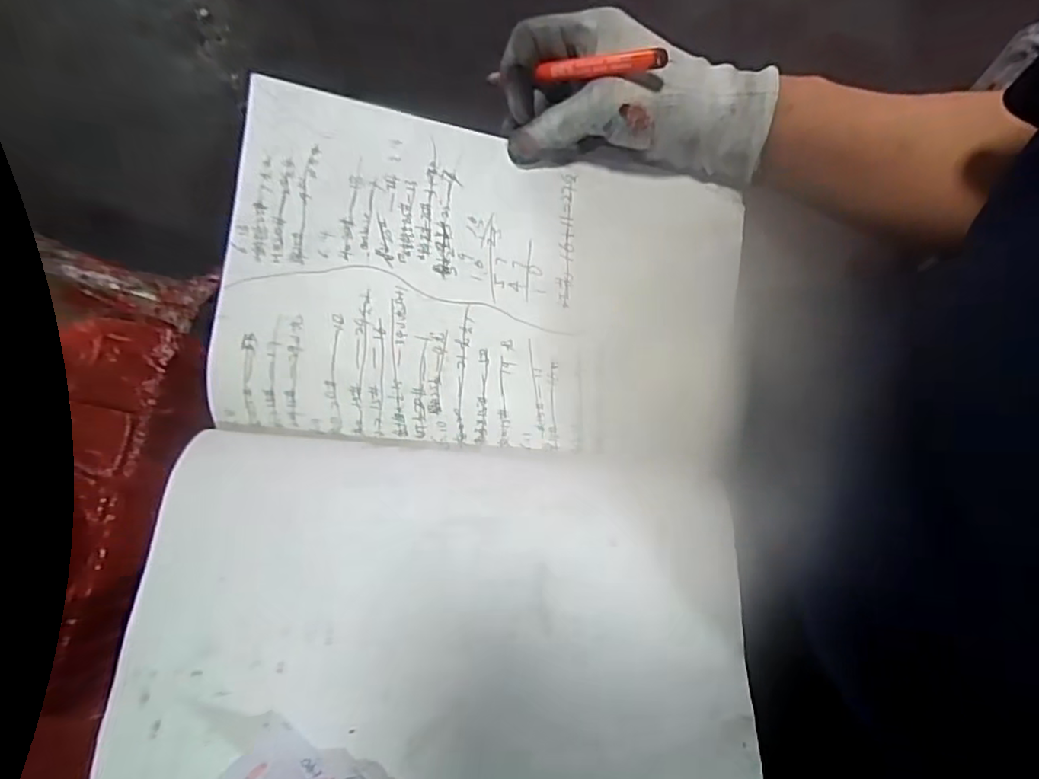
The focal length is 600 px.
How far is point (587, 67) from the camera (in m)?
0.335
